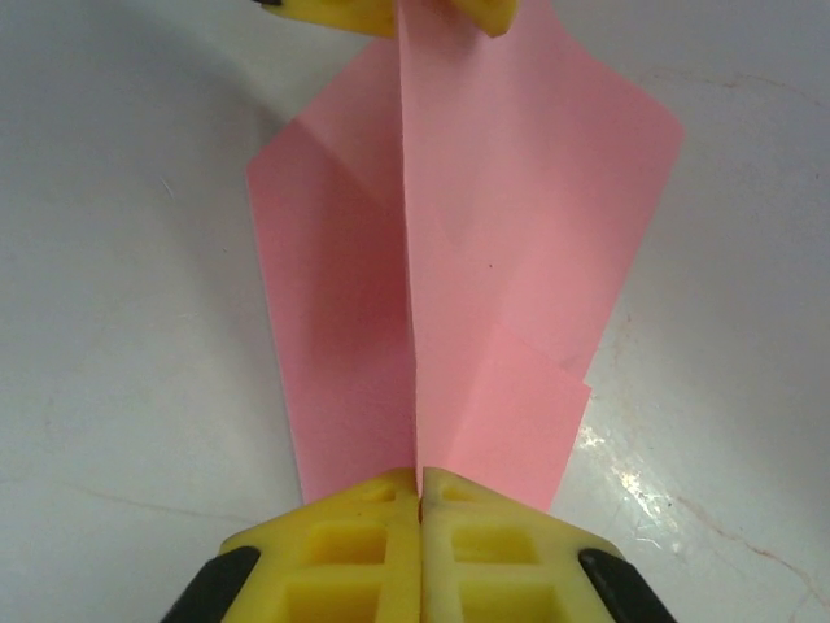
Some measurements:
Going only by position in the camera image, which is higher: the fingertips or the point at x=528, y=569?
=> the fingertips
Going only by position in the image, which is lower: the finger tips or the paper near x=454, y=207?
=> the finger tips
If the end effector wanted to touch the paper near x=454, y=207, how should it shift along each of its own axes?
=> right by 1 cm; up by 4 cm; forward by 6 cm
